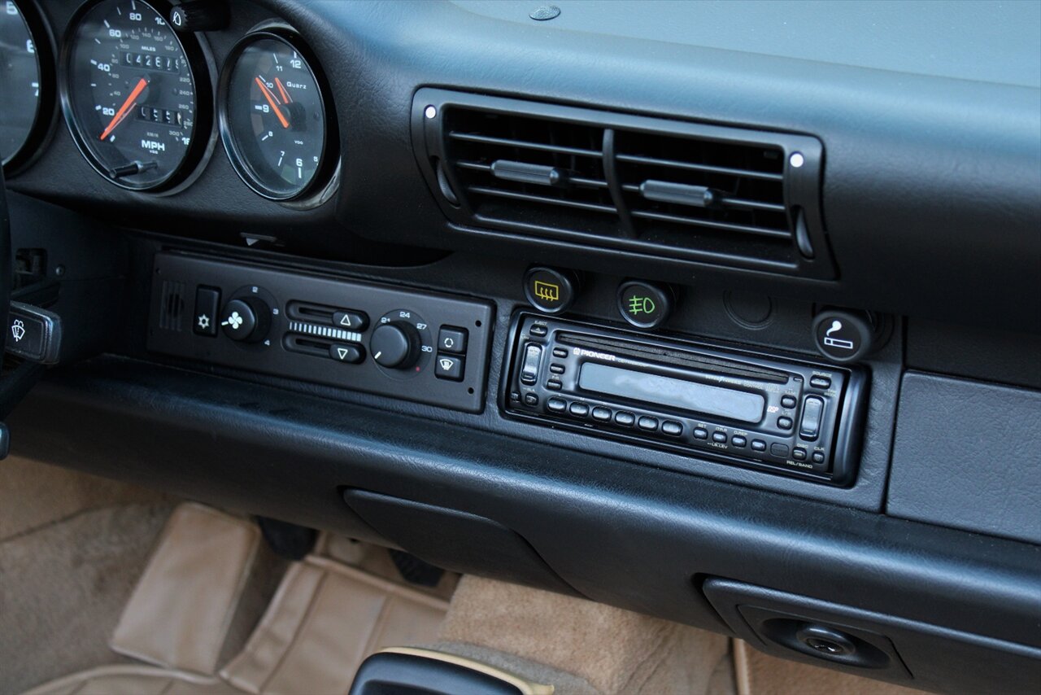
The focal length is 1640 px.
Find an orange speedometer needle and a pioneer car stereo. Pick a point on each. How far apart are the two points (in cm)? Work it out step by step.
Orange speedometer needle: at (125, 107), depth: about 92.1 cm
Pioneer car stereo: at (688, 398), depth: about 84.7 cm
Offset across the image: about 34.7 cm
Depth offset = 92.1 - 84.7 = 7.4 cm
Total distance = sqrt(offset across the image^2 + depth offset^2) = sqrt(34.7^2 + 7.4^2) = 35.5 cm
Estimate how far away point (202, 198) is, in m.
0.921
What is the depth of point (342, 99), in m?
0.836
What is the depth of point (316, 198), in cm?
88.5
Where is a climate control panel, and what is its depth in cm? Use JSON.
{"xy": [323, 328], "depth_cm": 93.2}
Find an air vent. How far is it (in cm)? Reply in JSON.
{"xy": [625, 182], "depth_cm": 78.6}
